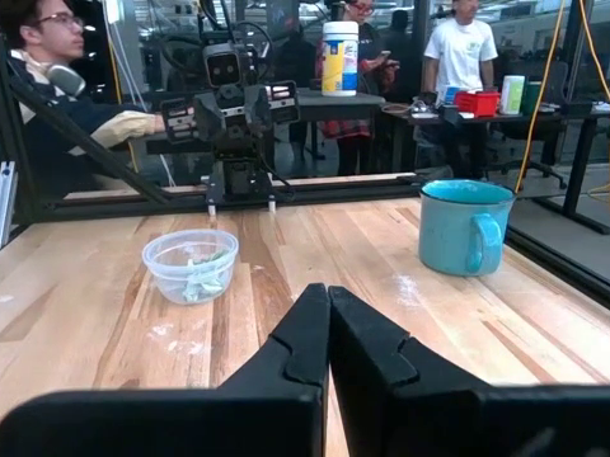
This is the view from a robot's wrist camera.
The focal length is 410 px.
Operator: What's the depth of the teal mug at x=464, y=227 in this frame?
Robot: Looks like 0.47 m.
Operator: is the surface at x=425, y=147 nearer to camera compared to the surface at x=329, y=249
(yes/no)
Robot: No.
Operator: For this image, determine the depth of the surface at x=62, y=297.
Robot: Close to 0.46 m.
